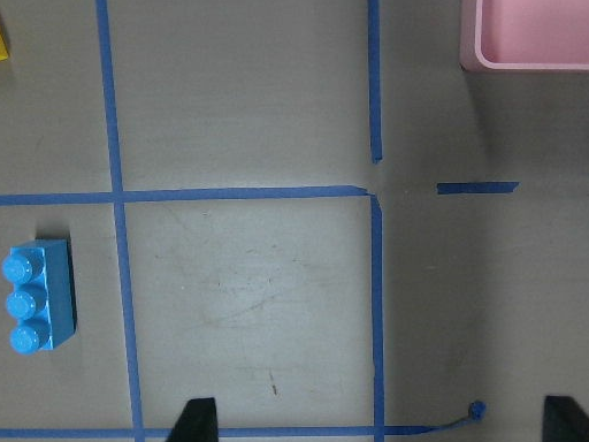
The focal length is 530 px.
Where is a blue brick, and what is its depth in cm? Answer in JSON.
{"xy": [40, 299], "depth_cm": 47.8}
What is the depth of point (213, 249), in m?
0.50
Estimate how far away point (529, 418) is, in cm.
52.2
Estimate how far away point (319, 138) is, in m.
0.48
